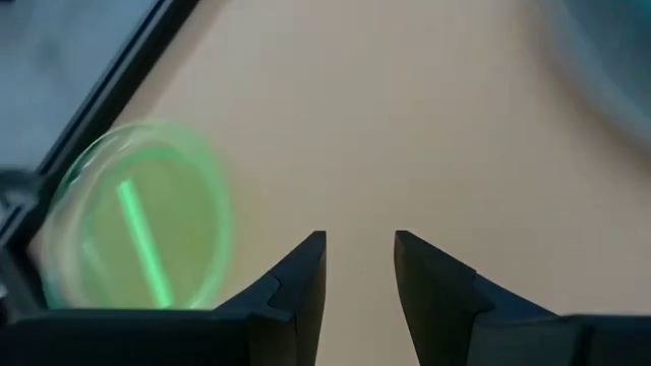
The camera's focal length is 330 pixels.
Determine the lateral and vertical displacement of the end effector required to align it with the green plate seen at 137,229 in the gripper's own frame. Left by 14.3 cm and down by 5.0 cm.
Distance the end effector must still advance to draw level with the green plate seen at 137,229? 10.6 cm.
